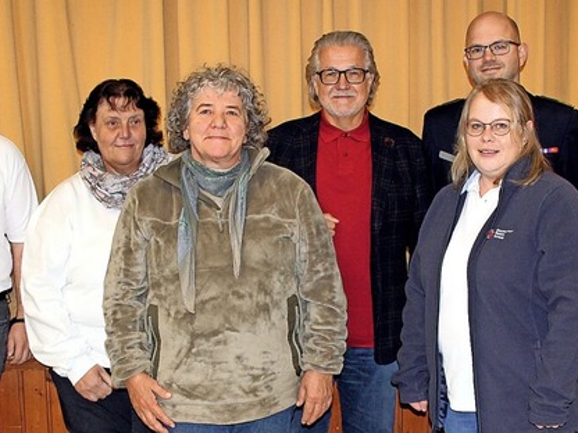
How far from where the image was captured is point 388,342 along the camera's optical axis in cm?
246

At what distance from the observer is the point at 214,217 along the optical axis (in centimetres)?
203

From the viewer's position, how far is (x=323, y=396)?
2.10 metres

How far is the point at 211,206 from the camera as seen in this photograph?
6.70ft

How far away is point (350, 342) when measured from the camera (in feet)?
8.22

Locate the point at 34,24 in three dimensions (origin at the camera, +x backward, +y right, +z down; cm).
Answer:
(-358, -114, -86)

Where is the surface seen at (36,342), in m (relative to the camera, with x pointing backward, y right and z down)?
(-2.36, -0.74, 0.37)

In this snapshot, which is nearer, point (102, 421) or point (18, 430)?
point (102, 421)

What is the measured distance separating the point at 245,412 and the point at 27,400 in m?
1.53

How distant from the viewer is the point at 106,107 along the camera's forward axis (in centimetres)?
241

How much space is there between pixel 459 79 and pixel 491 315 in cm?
222

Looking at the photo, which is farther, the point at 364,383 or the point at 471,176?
the point at 364,383

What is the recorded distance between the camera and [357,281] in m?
2.48

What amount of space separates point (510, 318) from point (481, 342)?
0.30 feet

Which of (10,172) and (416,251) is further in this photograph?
(10,172)

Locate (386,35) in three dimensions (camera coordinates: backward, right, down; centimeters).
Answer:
(-382, 47, -87)

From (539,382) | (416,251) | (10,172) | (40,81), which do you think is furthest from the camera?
(40,81)

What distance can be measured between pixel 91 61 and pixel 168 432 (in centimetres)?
209

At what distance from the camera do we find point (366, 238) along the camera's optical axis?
2469 millimetres

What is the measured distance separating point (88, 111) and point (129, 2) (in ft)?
4.38

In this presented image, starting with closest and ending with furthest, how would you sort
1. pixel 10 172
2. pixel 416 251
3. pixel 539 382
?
pixel 539 382, pixel 416 251, pixel 10 172

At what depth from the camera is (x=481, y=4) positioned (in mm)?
3931

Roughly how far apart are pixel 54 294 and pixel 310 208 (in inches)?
32.6
